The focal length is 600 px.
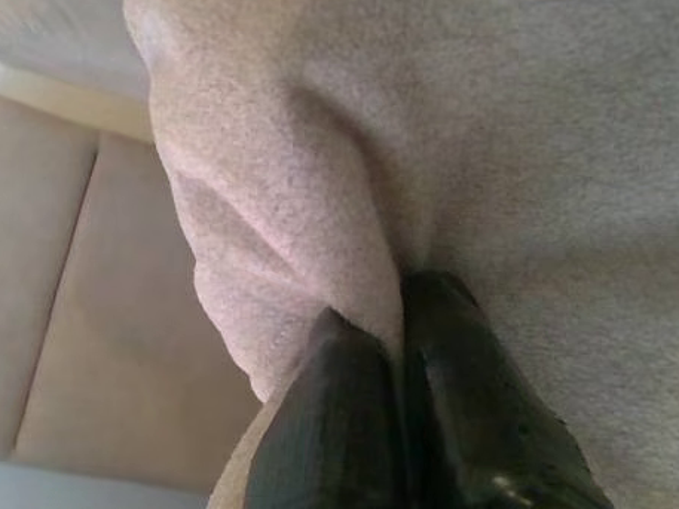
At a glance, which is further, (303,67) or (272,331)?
(272,331)

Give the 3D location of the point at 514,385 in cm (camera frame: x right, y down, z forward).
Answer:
(2.0, 1.5, 6.7)

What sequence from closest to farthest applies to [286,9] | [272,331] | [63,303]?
[286,9] → [272,331] → [63,303]

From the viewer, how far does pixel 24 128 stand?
2.995 ft

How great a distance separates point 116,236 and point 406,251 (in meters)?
0.93

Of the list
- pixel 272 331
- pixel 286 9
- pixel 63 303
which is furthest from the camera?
pixel 63 303

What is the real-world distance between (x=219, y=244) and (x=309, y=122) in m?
0.03

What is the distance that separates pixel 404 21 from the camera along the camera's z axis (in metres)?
0.07

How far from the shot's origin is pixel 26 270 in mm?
897

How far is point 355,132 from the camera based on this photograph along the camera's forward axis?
0.253ft

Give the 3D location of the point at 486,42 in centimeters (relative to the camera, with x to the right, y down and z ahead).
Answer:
(1.9, -2.7, 7.6)

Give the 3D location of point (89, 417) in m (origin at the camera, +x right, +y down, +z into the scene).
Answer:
(-0.383, 0.251, 0.910)

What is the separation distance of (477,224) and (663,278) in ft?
0.10

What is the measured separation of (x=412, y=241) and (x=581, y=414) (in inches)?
1.48

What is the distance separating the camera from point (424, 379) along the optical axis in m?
0.07

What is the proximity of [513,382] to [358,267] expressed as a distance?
23 mm

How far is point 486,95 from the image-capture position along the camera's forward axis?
79mm

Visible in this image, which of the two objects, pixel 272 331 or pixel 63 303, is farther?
pixel 63 303

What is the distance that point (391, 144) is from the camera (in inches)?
3.10

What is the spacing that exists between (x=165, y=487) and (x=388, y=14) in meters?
0.99

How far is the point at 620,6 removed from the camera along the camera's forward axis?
72 millimetres

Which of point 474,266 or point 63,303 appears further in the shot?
point 63,303

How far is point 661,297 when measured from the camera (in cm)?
9.0
